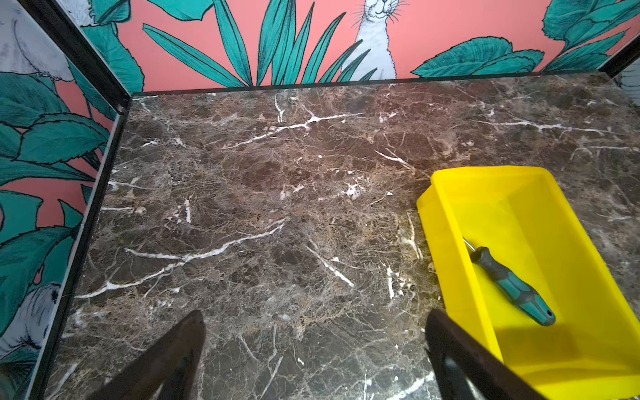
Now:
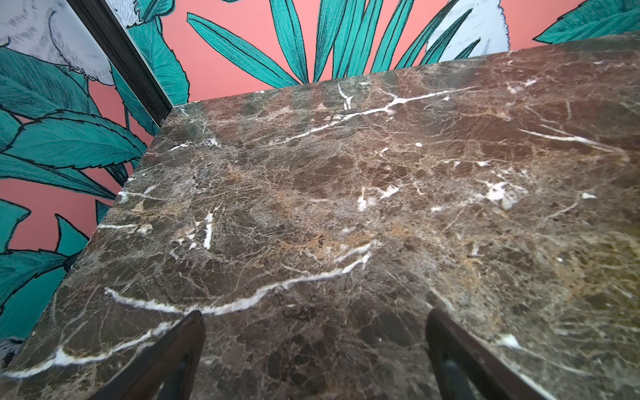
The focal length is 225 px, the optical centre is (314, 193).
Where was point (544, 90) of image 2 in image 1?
[397, 122]
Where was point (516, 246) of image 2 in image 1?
[351, 219]
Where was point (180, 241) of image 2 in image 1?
[169, 218]
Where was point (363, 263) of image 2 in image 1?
[280, 229]
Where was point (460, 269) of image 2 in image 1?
[324, 230]
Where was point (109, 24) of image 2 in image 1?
[64, 25]
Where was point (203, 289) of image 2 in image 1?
[191, 245]
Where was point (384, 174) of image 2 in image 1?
[297, 176]
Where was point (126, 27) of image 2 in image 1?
[80, 26]
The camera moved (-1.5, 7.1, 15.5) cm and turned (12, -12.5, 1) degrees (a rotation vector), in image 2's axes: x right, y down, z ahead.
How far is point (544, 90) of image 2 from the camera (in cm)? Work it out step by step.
Same point in image 1: (397, 122)
Lens distortion: small, but non-square pixels can throw off triangulation
Estimated depth ≈ 26.9 cm
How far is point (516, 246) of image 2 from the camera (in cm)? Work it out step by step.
Same point in image 1: (351, 219)
Lens distortion: small
With the camera's turn undone = (351, 219) rotated by (-12, 12.5, -1) degrees = (409, 271)
Disparity in x = 409 - 516 = -107 px
Pixels from centre = 409 - 314 = 95 px
Depth = (focal length · move right - pixels from centre · move ahead) / disparity = (225 · (-1.5) - 95 · 15.5) / (-107) = (-337.5 - 1472.5) / (-107) = -1810 / (-107) = 16.9 cm
